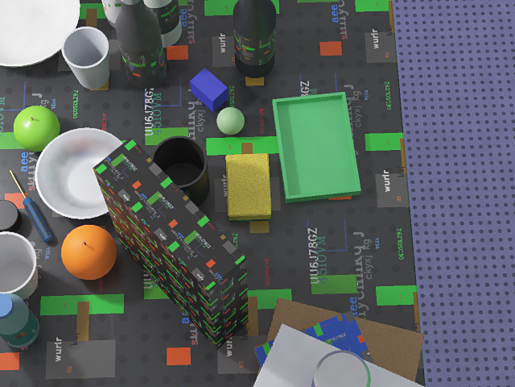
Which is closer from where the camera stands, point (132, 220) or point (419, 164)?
point (132, 220)

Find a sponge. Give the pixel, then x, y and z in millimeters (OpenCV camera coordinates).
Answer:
(248,187), at (-13, -8, 1524)

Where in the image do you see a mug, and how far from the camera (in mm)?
[184,165], 1560 mm

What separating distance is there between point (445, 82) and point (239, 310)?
1289 mm

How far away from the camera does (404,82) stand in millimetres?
2521

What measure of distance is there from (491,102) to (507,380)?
64.5 cm

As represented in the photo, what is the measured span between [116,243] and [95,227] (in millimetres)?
61

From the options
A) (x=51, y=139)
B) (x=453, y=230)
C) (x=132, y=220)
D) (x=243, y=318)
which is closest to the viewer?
(x=132, y=220)

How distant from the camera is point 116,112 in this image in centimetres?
159.5

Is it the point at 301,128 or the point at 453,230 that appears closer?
the point at 301,128

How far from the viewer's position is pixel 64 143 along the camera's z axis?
1547mm

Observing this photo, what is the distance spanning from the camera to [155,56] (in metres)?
1.533

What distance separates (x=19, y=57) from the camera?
1619 mm

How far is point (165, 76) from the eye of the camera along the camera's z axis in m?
1.615

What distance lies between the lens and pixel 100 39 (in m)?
1.561

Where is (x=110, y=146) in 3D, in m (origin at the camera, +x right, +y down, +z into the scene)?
(-0.210, -0.067, 1.550)

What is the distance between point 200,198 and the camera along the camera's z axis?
4.993 feet

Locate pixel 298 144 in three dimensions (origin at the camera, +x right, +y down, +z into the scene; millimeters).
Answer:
(59, -71, 1573)

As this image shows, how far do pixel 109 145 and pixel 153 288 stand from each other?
217mm
